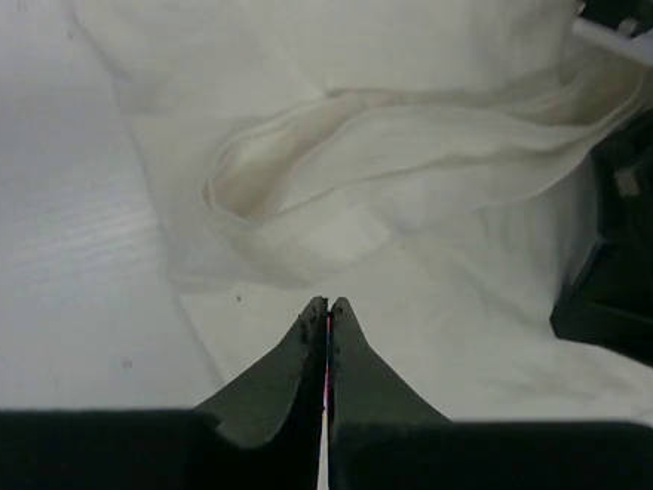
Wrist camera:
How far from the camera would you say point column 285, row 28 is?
22.4 centimetres

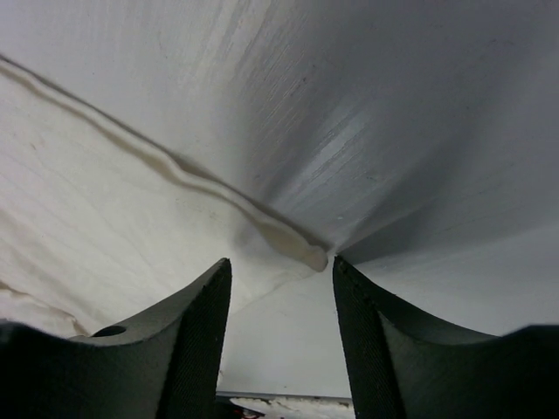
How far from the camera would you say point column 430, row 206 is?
10.8 centimetres

